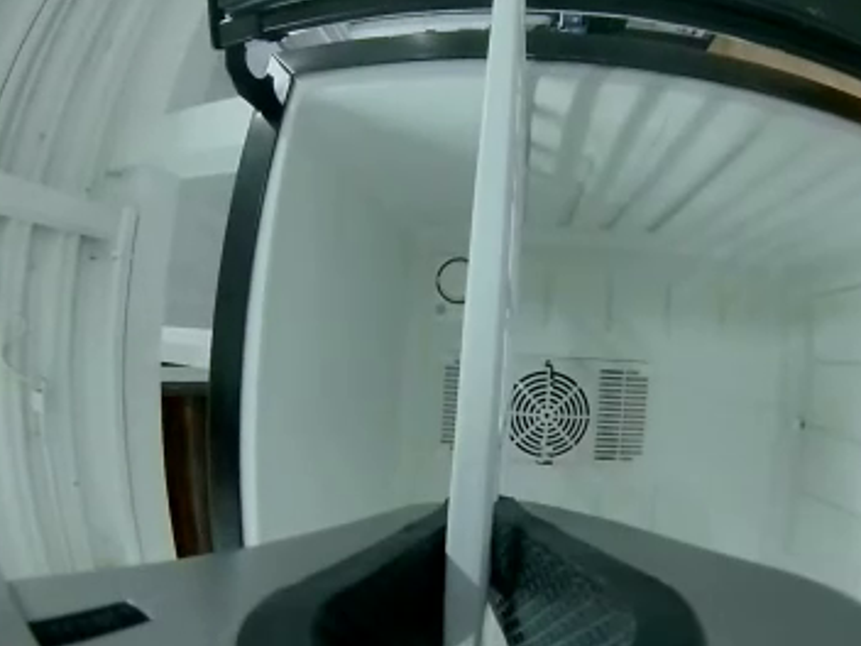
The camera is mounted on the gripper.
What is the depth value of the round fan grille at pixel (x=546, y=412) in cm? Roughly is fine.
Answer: About 34 cm from the camera.
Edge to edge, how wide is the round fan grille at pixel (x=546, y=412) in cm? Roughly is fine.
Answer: roughly 9 cm
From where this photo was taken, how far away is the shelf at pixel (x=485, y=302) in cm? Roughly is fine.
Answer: Depth: 9 cm.
